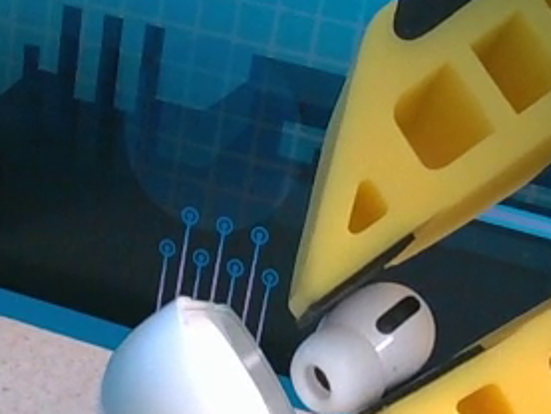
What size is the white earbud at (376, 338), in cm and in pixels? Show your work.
Actual span ≈ 2.1 cm
Opposite edges: (298, 393), (424, 305)
Span in pixels = √((424 - 298)² + (393 - 305)²) = 154 px
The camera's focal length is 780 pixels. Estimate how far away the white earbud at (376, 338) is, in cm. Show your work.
Distance from the camera = focal length · actual span / span in pixels = 780 · 2.1 / 154 = 10.6 cm
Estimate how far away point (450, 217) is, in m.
0.105
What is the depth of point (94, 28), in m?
0.728
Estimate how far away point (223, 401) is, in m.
0.067
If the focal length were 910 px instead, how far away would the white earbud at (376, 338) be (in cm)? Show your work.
Distance from the camera = focal length · actual span / span in pixels = 910 · 2.1 / 154 = 12.4 cm
